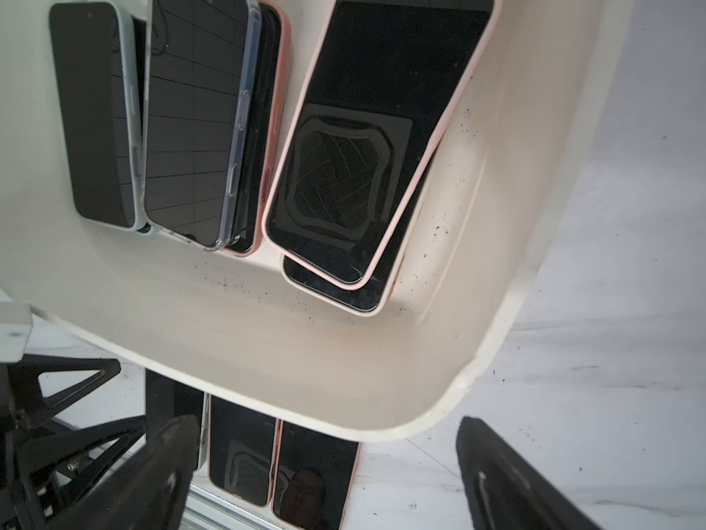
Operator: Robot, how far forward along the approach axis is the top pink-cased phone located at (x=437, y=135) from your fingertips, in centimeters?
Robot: 9 cm
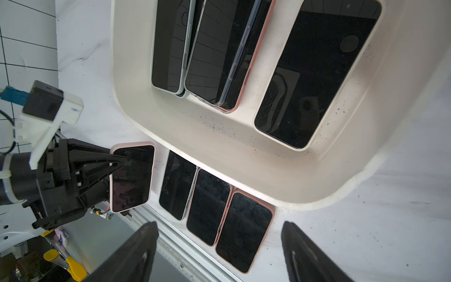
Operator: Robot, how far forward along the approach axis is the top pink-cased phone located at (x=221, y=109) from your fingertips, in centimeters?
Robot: 18 cm
